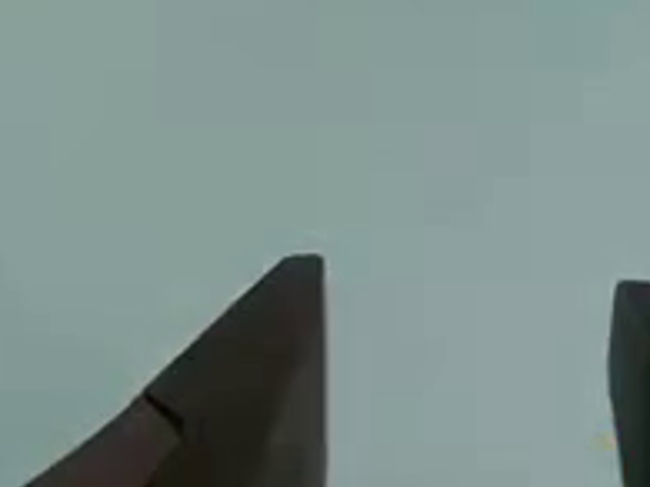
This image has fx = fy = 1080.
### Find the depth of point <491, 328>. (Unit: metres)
0.205 m.

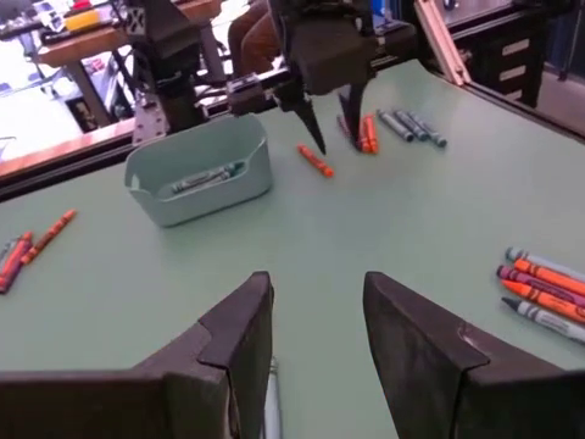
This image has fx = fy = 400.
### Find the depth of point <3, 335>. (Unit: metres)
0.353 m.

